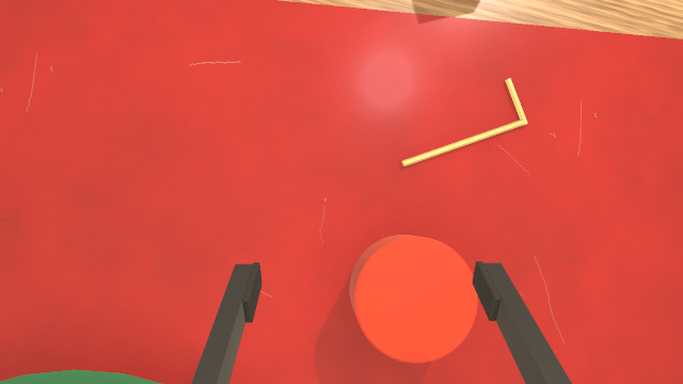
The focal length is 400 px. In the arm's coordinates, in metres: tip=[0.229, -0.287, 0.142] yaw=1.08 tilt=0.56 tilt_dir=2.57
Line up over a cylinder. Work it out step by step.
Cylinder: pixel (413, 298)
Where the gripper would land: (353, 257)
Error right in the picture ≈ 0.023 m
Error up in the picture ≈ -0.015 m
Picture right, in the arm's axes = (cos(yaw), sin(yaw)) = (cos(1.08), sin(1.08)) = (0.471, 0.882)
Picture up, in the arm's axes = (-sin(yaw), cos(yaw)) = (-0.882, 0.471)
Move = error right * picture right + error up * picture up = 0.023 * (0.471, 0.882) + (-0.015) * (-0.882, 0.471) = (0.024, 0.013) m
New position = tip + move = (0.229, -0.287) + (0.024, 0.013) = (0.253, -0.274) m
Length of the move = sqrt(0.024^2 + 0.013^2) = 0.027 m
Lined up before the move (within 0.02 m)? 0.027 >= 0.02, so no
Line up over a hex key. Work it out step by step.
Hex key: pixel (477, 137)
Where the gripper would land: (353, 257)
Error right in the picture ≈ 0.062 m
Error up in the picture ≈ 0.059 m
Picture right, in the arm's axes = (cos(yaw), sin(yaw)) = (cos(1.08), sin(1.08)) = (0.471, 0.882)
Picture up, in the arm's axes = (-sin(yaw), cos(yaw)) = (-0.882, 0.471)
Move = error right * picture right + error up * picture up = 0.062 * (0.471, 0.882) + 0.059 * (-0.882, 0.471) = (-0.023, 0.082) m
New position = tip + move = (0.229, -0.287) + (-0.023, 0.082) = (0.206, -0.205) m
Length of the move = sqrt((-0.023)^2 + 0.082^2) = 0.085 m
Lined up before the move (within 0.02 m)? 0.085 >= 0.02, so no
